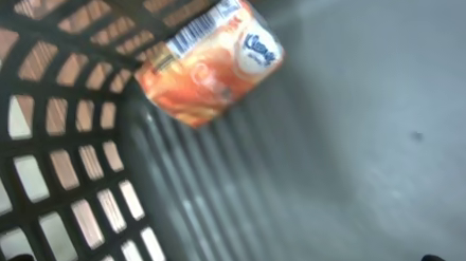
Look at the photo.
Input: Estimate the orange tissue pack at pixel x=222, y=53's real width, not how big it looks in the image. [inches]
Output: Roughly 2 inches
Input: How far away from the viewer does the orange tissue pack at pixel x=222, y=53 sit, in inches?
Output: Roughly 7 inches
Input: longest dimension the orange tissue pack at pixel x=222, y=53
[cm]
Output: Roughly 7 centimetres
